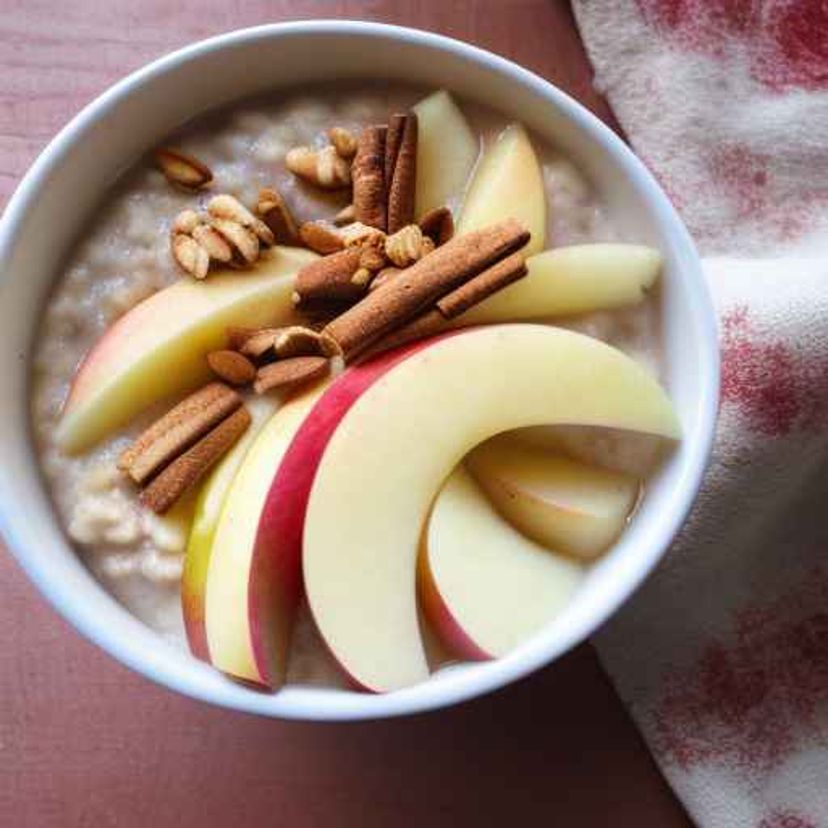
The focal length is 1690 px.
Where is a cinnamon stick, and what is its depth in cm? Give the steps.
Location: (424, 285)
Endpoints: (333, 338), (521, 225)
Span in the image = √((521 − 333)² + (338 − 225)²) = 219 px
Real span ≈ 4.8 cm
Depth = focal length × real span ÷ span in the image = 1690 × 4.8 ÷ 219 = 37.0 cm
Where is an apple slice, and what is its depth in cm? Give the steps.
Location: (422, 455)
Endpoints: (312, 610), (571, 332)
Span in the image = √((571 − 312)² + (610 − 332)²) = 380 px
Real span ≈ 8.2 cm
Depth = focal length × real span ÷ span in the image = 1690 × 8.2 ÷ 380 = 36.5 cm
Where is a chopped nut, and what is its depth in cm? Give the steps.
Location: (290, 374)
Endpoints: (253, 385), (329, 363)
Span in the image = √((329 − 253)² + (385 − 363)²) = 79 px
Real span ≈ 1.7 cm
Depth = focal length × real span ÷ span in the image = 1690 × 1.7 ÷ 79 = 36.4 cm
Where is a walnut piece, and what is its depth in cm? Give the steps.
Location: (319, 167)
Endpoints: (287, 156), (350, 177)
Span in the image = √((350 − 287)² + (177 − 156)²) = 66 px
Real span ≈ 1.5 cm
Depth = focal length × real span ÷ span in the image = 1690 × 1.5 ÷ 66 = 38.4 cm
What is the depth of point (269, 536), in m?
0.36
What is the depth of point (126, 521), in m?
0.38
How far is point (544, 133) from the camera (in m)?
0.40
